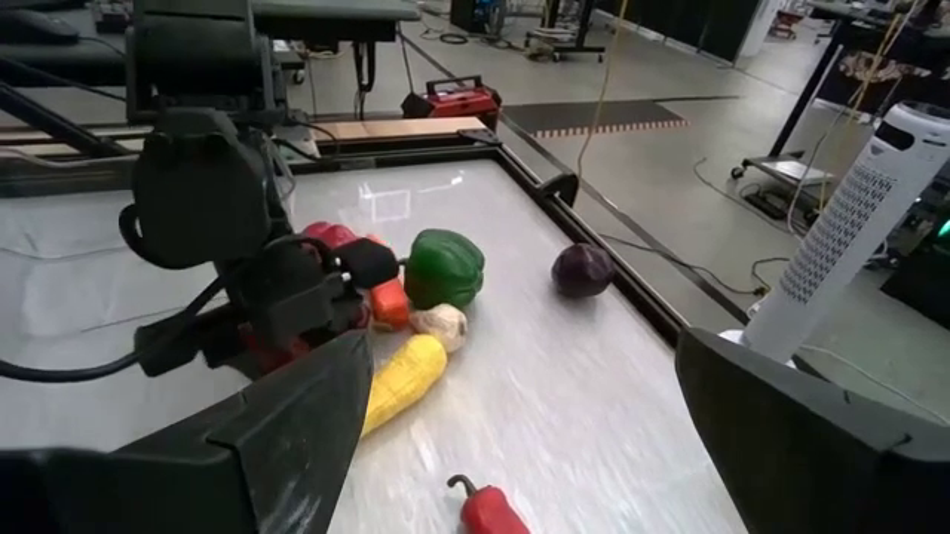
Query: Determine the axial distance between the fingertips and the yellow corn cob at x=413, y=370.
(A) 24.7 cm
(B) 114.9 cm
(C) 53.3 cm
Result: A
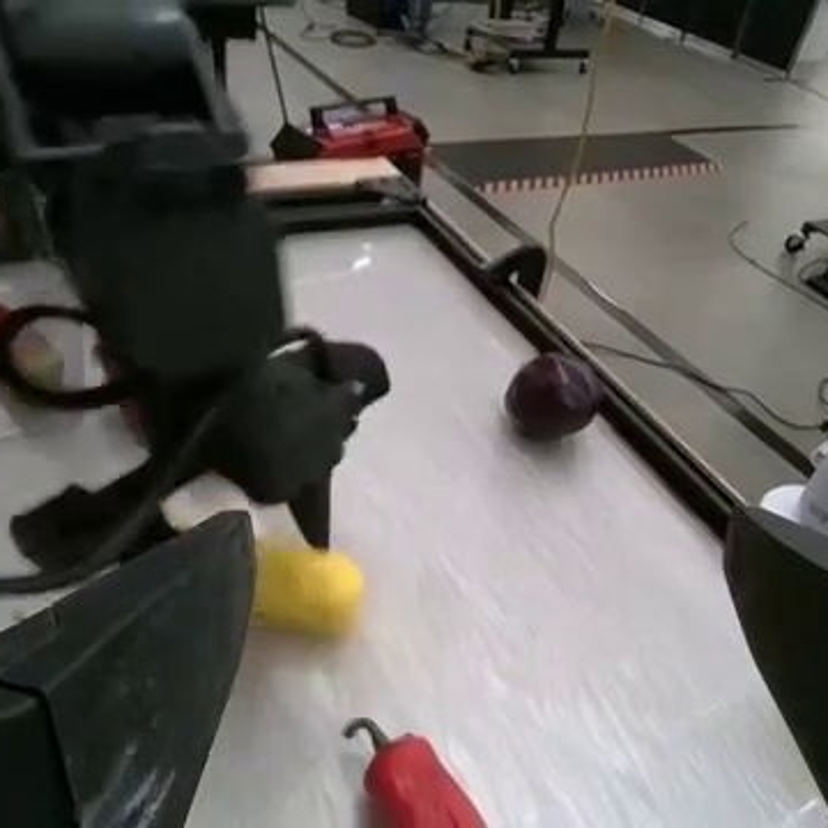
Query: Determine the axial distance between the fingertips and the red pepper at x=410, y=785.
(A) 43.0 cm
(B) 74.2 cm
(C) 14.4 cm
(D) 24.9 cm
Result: C
